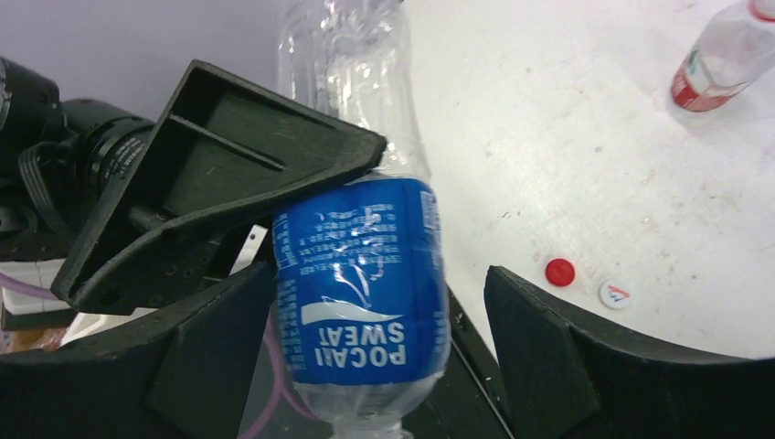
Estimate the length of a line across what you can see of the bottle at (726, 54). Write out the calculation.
True size ≈ 6.3 cm
Edge pixels: (705, 28), (750, 83)
Size in the image = √((750 − 705)² + (83 − 28)²) = 71 px
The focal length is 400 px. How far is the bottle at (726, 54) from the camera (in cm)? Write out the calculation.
Depth = focal length × true size / size in the image = 400 × 6.3 / 71 = 35.5 cm
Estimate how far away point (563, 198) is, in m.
0.47
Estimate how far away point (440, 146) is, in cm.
54.1
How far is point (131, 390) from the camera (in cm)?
6.6
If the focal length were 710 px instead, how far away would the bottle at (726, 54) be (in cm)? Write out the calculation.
Depth = focal length × true size / size in the image = 710 × 6.3 / 71 = 63.0 cm
